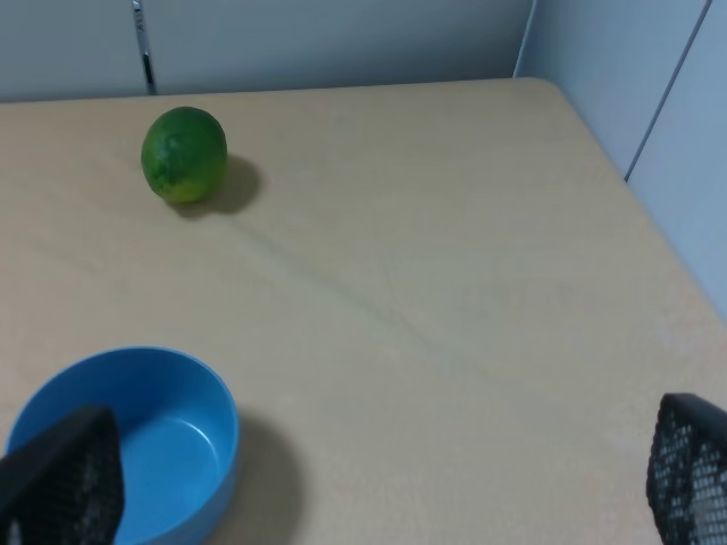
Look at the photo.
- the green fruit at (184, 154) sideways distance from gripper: left 12.4 cm
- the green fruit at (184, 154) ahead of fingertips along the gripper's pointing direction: 41.0 cm
